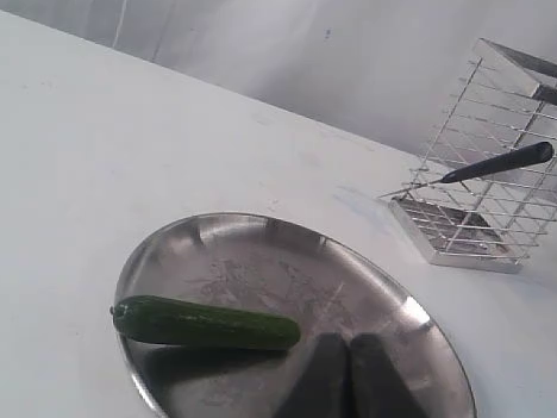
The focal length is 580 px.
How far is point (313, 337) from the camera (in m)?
0.41
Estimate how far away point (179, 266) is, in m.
0.40
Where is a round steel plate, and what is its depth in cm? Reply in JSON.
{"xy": [432, 355], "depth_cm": 44.2}
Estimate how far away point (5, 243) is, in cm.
34.6
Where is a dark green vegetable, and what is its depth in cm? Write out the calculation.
Position in the image: (206, 324)
Edge pixels: (201, 348), (208, 305)
Size in pixels = √((208 − 201)² + (348 − 305)²) = 44 px
Real size ≈ 2.5 cm
Depth = focal length × real size / size in pixels = 580 × 2.5 / 44 = 33.0 cm
